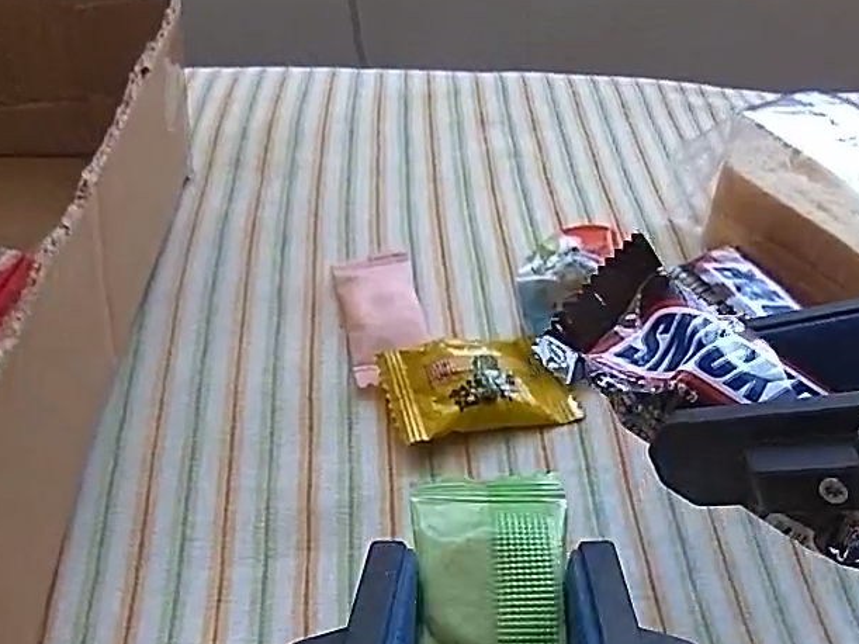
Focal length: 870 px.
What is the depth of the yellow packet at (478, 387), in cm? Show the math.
Actual size ≈ 2.3 cm
Edge pixels: (472, 339), (484, 430)
Size in pixels = √((484 - 472)² + (430 - 339)²) = 92 px
Depth = focal length × actual size / size in pixels = 870 × 2.3 / 92 = 21.7 cm
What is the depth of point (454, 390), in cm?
20.3
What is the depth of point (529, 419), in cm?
20.9
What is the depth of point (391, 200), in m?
0.267
